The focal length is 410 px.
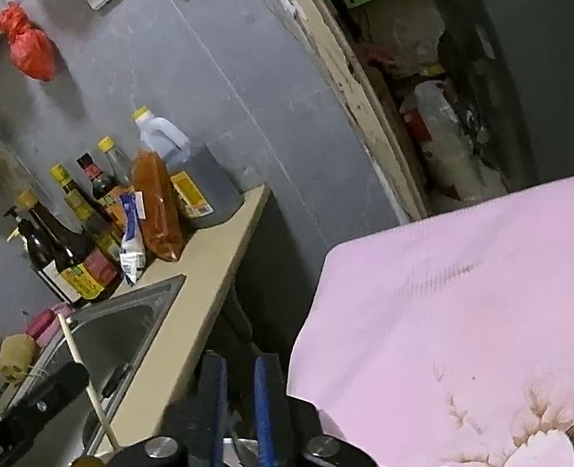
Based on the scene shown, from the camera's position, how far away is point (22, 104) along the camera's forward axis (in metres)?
0.752

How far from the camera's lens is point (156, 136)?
2.224 ft

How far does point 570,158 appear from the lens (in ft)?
3.111

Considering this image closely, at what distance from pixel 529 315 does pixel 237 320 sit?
63.2 centimetres

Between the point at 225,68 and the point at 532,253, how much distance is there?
555 millimetres

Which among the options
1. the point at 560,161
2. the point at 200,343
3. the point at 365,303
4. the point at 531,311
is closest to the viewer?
the point at 531,311

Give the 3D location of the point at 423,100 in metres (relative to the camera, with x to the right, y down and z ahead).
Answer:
(0.549, -0.524, 1.497)

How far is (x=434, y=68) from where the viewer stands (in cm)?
159.3

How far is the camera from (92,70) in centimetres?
68.9

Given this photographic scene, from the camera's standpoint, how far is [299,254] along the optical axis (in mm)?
867

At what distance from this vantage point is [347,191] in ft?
2.499

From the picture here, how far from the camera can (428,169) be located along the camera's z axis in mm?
1640

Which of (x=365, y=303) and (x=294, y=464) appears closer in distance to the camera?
(x=294, y=464)

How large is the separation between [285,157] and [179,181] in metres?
0.198

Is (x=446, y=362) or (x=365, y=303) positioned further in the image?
(x=365, y=303)

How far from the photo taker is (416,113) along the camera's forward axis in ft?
4.895

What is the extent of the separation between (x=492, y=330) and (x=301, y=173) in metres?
0.522

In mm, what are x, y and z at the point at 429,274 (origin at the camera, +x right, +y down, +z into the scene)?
(136, 37, 371)

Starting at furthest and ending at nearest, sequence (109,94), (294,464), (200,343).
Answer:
(109,94) → (200,343) → (294,464)

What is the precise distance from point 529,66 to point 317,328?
90.3cm

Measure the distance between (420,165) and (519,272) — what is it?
1385 millimetres

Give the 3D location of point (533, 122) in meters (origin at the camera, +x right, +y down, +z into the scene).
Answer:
(0.666, -0.302, 0.918)

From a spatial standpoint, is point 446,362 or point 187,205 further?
point 187,205
